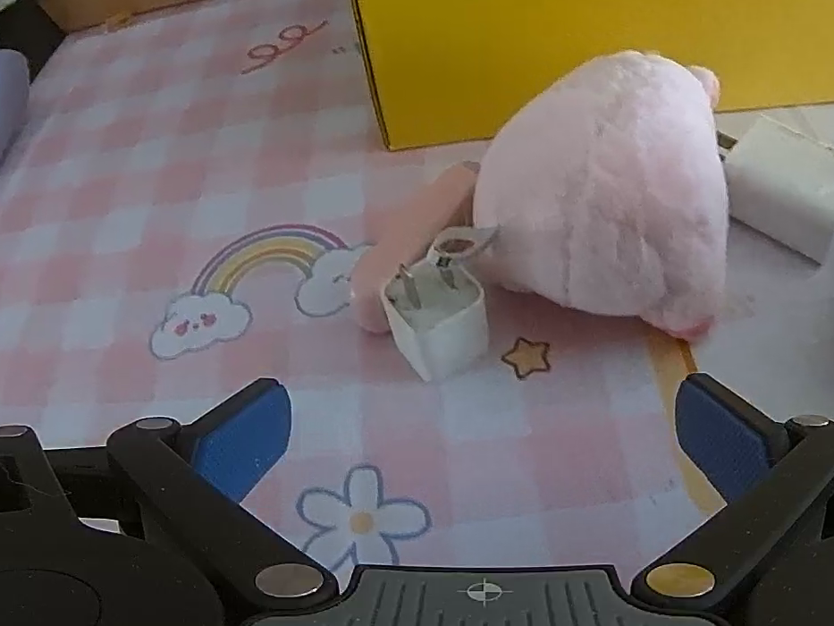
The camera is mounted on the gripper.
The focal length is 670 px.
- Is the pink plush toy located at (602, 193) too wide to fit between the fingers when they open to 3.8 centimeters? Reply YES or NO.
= YES.
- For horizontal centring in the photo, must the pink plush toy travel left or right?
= left
